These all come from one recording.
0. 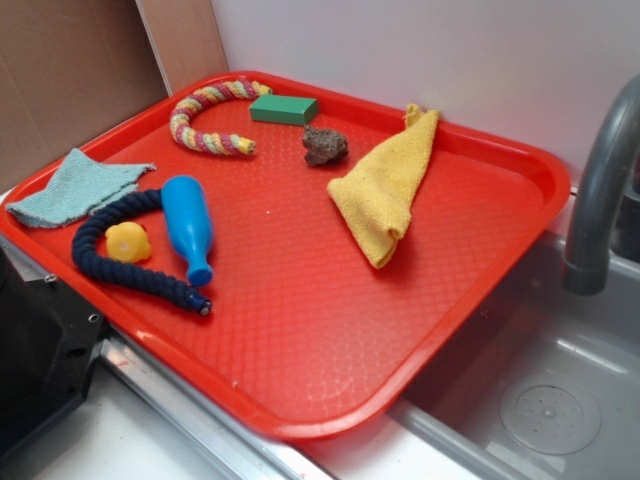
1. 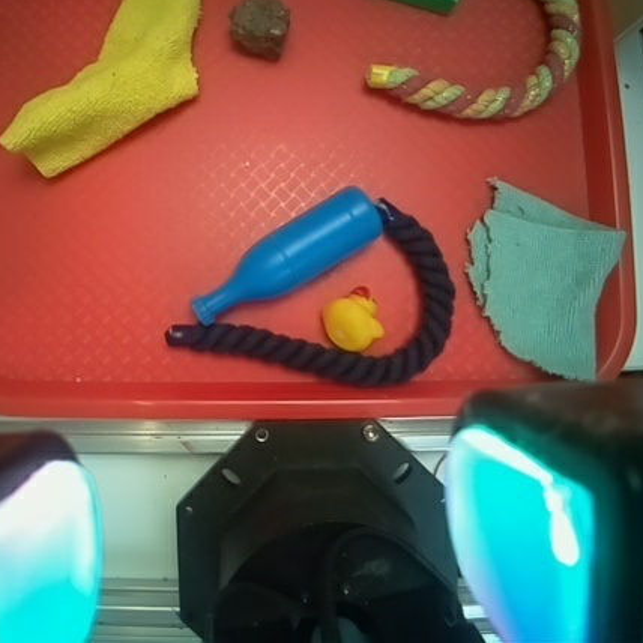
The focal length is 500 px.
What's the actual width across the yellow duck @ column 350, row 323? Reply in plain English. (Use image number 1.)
The yellow duck @ column 350, row 323 is roughly 32 mm across.
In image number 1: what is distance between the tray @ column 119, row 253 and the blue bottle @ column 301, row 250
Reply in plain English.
The tray @ column 119, row 253 and the blue bottle @ column 301, row 250 sit about 108 mm from each other.
